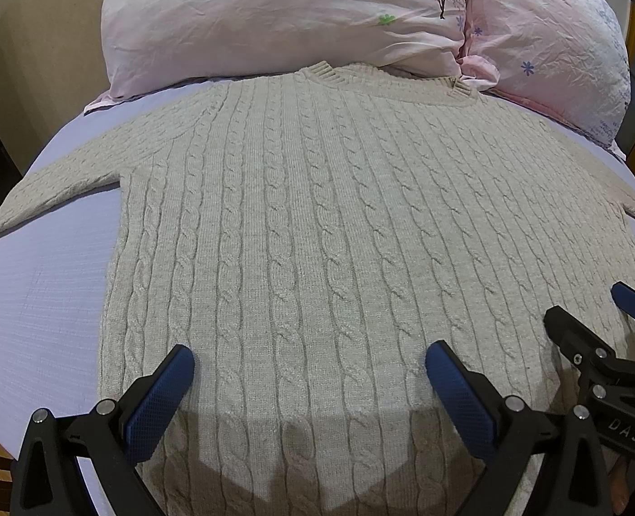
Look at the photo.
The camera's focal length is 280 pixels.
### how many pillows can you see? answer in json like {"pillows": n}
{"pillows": 2}

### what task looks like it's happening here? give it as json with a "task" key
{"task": "handling or folding a garment laid flat on a bed"}

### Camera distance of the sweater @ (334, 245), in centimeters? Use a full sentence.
As far as I can tell, the sweater @ (334, 245) is 13.7 cm from the camera.

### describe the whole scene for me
a cream cable-knit sweater is spread out flat on a bed with a pale lavender sheet. two light pink pillows with small printed designs sit at the head of the bed. black gripper fingers with dark blue pads reach in from the bottom and right edges.

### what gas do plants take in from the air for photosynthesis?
carbon dioxide

